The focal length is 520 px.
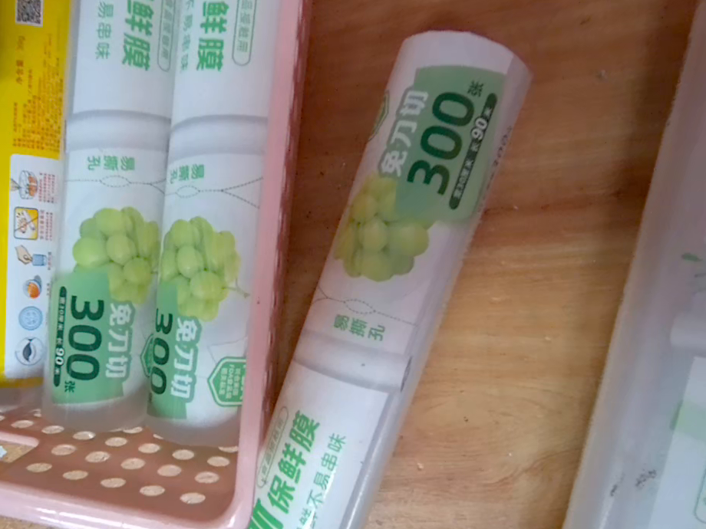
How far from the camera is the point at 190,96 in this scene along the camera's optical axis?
19.0cm

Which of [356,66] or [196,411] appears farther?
[356,66]

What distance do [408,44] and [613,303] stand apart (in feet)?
0.416

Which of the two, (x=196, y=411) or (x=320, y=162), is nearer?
(x=196, y=411)

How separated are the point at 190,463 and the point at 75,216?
101 millimetres

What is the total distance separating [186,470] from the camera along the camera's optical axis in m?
0.181

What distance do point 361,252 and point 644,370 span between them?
102 millimetres

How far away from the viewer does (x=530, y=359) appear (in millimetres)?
232

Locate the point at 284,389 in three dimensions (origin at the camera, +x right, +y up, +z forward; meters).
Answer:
(-0.028, -0.046, 0.199)

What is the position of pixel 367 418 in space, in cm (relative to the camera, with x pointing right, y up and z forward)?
(0.4, -5.2, 18.5)

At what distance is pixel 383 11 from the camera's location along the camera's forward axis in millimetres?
239

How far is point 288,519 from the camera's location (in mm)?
183

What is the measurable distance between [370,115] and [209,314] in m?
0.110

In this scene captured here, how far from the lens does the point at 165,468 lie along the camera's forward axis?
18.1 cm

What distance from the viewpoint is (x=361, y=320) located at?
0.186 metres

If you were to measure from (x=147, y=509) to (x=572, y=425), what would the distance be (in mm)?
173

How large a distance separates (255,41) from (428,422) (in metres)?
0.160

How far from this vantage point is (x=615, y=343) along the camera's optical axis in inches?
8.27

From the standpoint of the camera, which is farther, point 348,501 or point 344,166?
point 344,166

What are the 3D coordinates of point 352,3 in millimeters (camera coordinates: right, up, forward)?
(-3, 105, 239)

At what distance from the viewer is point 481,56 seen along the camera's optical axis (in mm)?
189
